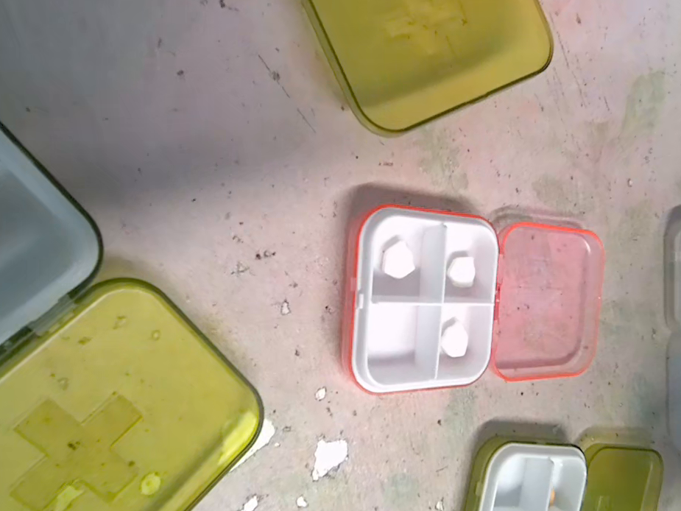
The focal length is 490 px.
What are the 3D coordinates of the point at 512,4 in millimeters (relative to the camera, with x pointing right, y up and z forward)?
(77, 103, 208)

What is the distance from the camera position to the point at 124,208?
0.173m

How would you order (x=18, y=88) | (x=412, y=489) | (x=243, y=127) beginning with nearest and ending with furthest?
(x=18, y=88), (x=243, y=127), (x=412, y=489)

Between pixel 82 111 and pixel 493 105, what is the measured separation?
0.515ft

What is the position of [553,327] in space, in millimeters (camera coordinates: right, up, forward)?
(111, -35, 241)

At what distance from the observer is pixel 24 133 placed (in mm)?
163

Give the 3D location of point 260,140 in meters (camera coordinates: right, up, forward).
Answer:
(-0.026, 0.038, 0.186)

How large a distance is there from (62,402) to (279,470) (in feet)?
0.246

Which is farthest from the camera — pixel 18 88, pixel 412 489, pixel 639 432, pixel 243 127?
pixel 639 432

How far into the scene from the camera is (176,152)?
0.177 meters

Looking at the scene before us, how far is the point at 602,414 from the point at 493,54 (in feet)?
0.642

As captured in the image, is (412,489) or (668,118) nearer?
(412,489)

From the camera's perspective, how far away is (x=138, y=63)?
0.172 meters

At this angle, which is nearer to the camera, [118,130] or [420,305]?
[118,130]

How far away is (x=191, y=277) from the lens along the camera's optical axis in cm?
18.1

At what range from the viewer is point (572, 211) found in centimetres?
24.1

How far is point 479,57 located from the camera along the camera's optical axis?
0.205 metres

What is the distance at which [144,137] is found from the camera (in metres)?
0.174

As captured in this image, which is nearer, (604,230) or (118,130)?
(118,130)

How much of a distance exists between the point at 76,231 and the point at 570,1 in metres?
0.232

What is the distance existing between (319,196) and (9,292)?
0.095 meters

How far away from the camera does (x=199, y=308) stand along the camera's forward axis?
183 mm

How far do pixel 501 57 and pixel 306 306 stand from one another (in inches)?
5.10
